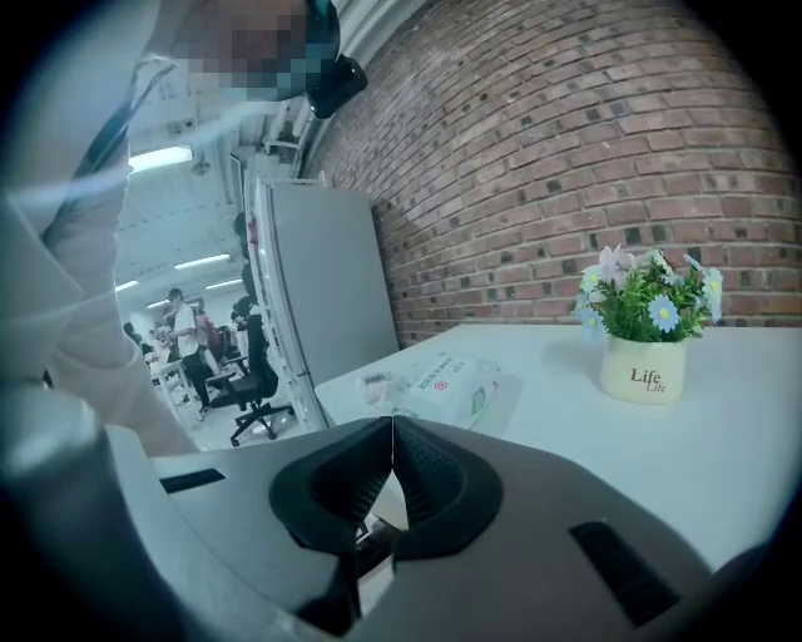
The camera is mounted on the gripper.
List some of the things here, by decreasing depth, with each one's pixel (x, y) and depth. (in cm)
- black office chair: [261, 383]; 132.0 cm
- white plastic package: [456, 391]; 21.8 cm

